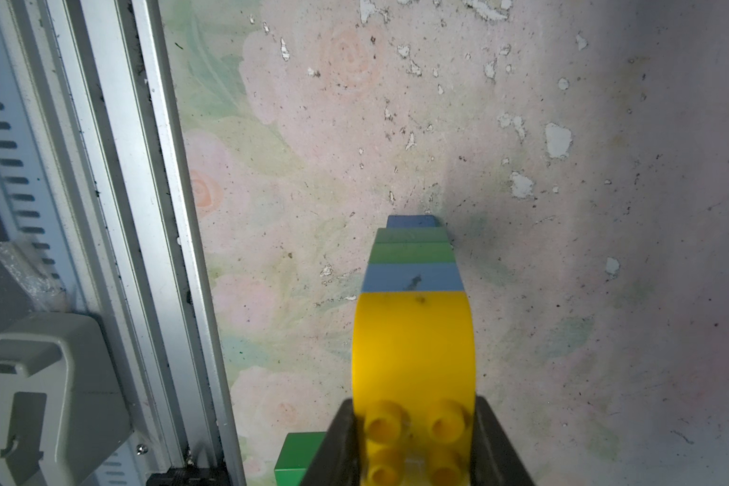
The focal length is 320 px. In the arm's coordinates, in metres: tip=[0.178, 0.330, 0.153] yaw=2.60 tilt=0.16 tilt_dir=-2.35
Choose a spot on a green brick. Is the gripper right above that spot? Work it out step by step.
Green brick: at (387, 251)
Spot straight below the gripper: (407, 412)
Gap right in the picture ≈ -0.007 m
Gap up in the picture ≈ 0.031 m
Picture right, in the arm's axes = (cos(yaw), sin(yaw)) = (cos(2.60), sin(2.60)) = (-0.857, 0.516)
Picture up, in the arm's axes = (-sin(yaw), cos(yaw)) = (-0.516, -0.857)
Move = gap right × picture right + gap up × picture up = -0.007 × (-0.857, 0.516) + 0.031 × (-0.516, -0.857) = (-0.010, -0.030) m
Target = tip + move = (0.178, 0.330) + (-0.010, -0.030) = (0.168, 0.300) m
Distance to move = √((-0.010)² + (-0.030)²) = 0.032 m
Lined up (within 0.02 m)? 0.032 ≥ 0.02, so no
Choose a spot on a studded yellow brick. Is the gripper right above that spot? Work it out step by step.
Studded yellow brick: at (412, 340)
Spot straight below the gripper: (407, 412)
Gap right in the picture ≈ 0.001 m
Gap up in the picture ≈ 0.026 m
Picture right, in the arm's axes = (cos(yaw), sin(yaw)) = (cos(2.60), sin(2.60)) = (-0.857, 0.516)
Picture up, in the arm's axes = (-sin(yaw), cos(yaw)) = (-0.516, -0.857)
Move = gap right × picture right + gap up × picture up = 0.001 × (-0.857, 0.516) + 0.026 × (-0.516, -0.857) = (-0.014, -0.022) m
Target = tip + move = (0.178, 0.330) + (-0.014, -0.022) = (0.164, 0.308) m
Distance to move = √((-0.014)² + (-0.022)²) = 0.026 m
Lined up (within 0.02 m)? 0.026 ≥ 0.02, so no
